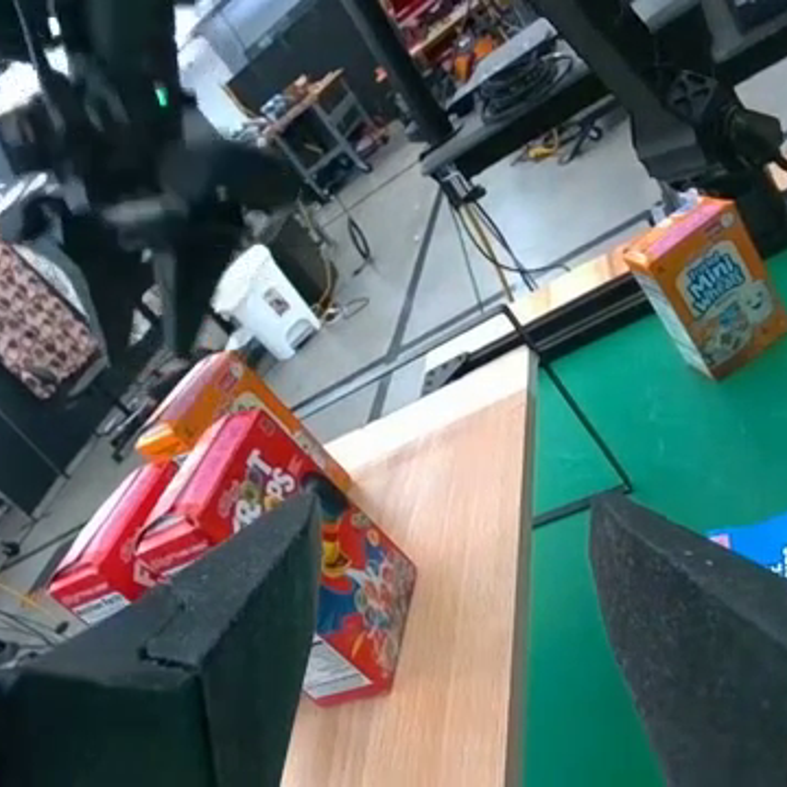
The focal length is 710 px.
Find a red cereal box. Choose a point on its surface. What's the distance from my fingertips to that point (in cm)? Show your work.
Where the fingertips would meet: at (458, 524), depth ≈ 11.0 cm
Red cereal box: at (103, 580), depth ≈ 30.3 cm
Forward = object depth − fingertip depth = 30.3 − 11.0 = 19.3 cm
Right of the fingertips ≈ -13.5 cm
Down from the fingertips ≈ 5.8 cm
Distance = √(forward² + right² + down²) = √(19.3² + (-13.5)² + 5.8²) = 24.3 cm
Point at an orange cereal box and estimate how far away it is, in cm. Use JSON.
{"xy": [224, 390], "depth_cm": 41.4}
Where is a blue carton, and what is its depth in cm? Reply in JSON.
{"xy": [777, 543], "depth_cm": 27.2}
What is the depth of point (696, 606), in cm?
7.7
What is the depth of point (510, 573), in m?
0.319
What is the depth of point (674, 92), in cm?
56.7
